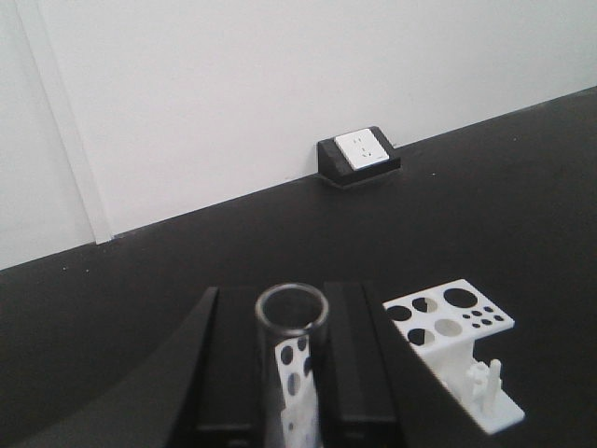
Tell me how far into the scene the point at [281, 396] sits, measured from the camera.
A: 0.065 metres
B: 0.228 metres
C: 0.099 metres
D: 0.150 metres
C

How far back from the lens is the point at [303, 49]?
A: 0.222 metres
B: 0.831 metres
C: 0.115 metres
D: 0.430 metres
B

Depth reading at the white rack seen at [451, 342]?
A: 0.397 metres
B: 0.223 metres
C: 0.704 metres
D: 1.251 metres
A

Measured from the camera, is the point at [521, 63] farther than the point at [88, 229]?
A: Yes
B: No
A

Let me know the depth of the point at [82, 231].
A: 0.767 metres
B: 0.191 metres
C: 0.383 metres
A

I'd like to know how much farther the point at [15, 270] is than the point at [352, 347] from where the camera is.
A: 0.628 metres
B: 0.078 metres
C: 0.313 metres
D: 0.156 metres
A

